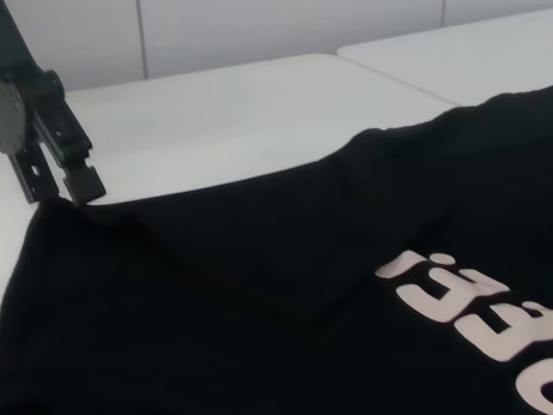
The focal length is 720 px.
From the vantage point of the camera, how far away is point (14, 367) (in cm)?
33.9

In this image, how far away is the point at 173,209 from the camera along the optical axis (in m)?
0.474

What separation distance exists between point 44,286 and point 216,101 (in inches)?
13.37

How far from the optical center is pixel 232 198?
48.6 centimetres

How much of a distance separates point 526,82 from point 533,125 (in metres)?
0.123

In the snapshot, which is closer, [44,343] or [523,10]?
[44,343]

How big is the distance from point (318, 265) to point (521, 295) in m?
0.107

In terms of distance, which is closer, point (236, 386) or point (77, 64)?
point (236, 386)

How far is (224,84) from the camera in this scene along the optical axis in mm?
745

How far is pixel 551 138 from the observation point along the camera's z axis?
1.894 ft

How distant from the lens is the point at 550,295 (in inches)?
15.18

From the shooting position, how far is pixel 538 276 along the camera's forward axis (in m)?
0.402

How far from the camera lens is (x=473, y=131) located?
1.960 ft

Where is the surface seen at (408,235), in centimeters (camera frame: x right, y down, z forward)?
(7.9, 1.7, 44.2)

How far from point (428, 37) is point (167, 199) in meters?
0.514

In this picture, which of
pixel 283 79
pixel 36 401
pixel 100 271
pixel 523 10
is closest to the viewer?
pixel 36 401

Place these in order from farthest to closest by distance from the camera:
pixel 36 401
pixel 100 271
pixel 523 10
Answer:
1. pixel 523 10
2. pixel 100 271
3. pixel 36 401

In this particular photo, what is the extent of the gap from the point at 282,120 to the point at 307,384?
351 millimetres

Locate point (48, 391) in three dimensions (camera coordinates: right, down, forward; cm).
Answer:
(-10.1, 8.2, 32.4)

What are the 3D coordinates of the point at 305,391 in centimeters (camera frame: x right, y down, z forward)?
(1.2, 8.0, 32.2)

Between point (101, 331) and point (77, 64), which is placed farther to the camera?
point (77, 64)

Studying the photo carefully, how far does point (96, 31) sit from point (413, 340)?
1.882 ft

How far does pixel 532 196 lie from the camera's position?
48.9cm
